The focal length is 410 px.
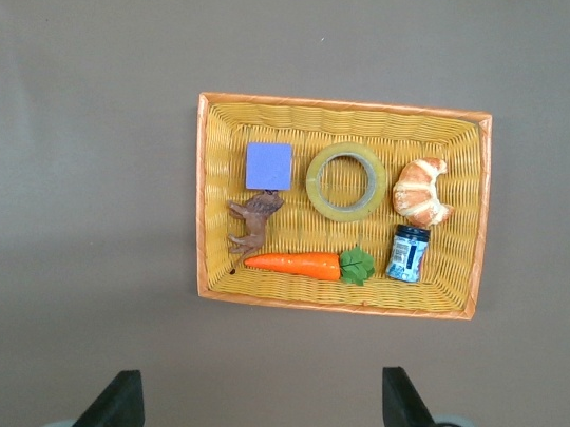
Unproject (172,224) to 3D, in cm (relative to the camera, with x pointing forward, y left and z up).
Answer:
(61.8, 16.9, -1.6)

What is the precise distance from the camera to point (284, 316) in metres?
0.621

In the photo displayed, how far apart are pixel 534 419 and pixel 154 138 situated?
2.385ft

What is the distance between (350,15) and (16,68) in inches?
19.46

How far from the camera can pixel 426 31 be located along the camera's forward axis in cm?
58.0

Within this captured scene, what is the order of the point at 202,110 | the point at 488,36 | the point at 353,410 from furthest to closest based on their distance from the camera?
1. the point at 353,410
2. the point at 488,36
3. the point at 202,110

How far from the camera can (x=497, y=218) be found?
597 millimetres

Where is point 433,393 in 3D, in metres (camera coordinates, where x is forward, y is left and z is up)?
(0.621, -0.231, -0.282)

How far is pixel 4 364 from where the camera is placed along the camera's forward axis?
645mm

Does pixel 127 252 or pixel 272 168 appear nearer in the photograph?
pixel 272 168

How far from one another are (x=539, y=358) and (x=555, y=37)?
475 mm

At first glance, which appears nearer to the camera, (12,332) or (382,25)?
(382,25)

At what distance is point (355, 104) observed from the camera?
53.1 centimetres

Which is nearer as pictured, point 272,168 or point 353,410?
point 272,168

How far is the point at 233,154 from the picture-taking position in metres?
0.596

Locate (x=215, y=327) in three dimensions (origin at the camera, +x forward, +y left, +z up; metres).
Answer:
(0.626, 0.107, -0.176)

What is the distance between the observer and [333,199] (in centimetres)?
60.6

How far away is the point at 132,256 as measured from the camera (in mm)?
624

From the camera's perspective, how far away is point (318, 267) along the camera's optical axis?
58.8cm

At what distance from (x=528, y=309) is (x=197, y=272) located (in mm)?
495

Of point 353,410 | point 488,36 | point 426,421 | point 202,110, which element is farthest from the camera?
point 353,410

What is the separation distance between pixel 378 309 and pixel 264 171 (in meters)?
0.248

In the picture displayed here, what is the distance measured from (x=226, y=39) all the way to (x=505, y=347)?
621 millimetres
